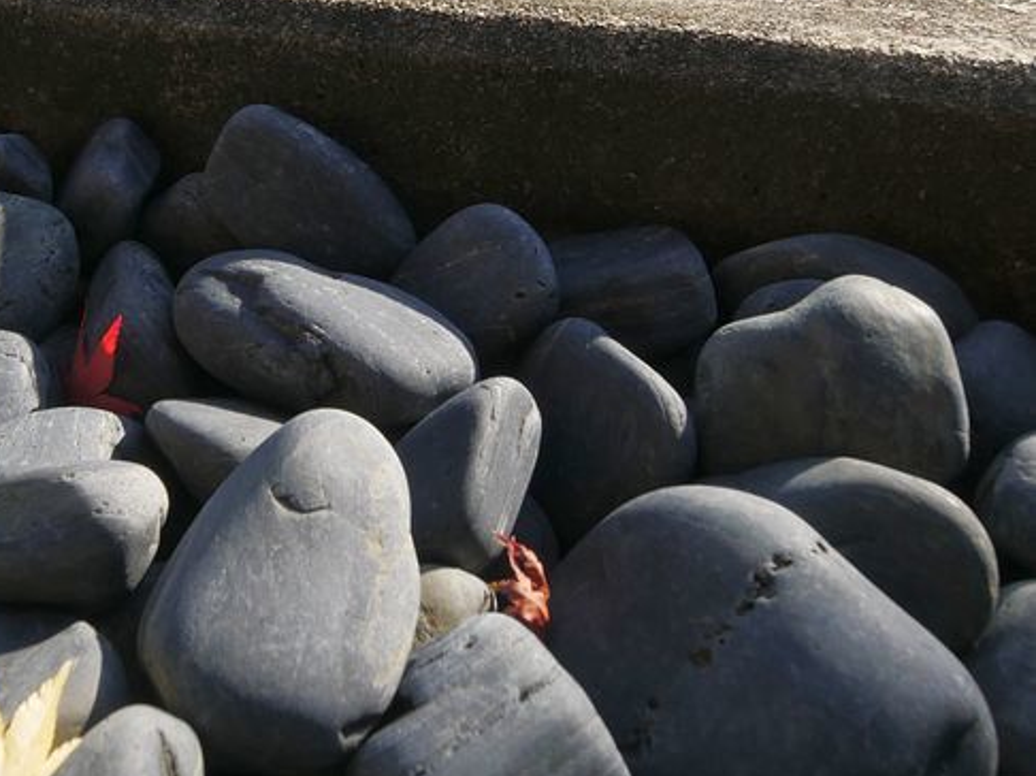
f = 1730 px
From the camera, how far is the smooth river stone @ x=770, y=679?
420 millimeters, roughly.

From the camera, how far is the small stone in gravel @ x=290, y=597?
427 millimeters, roughly.

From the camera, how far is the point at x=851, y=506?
471 millimeters, roughly.

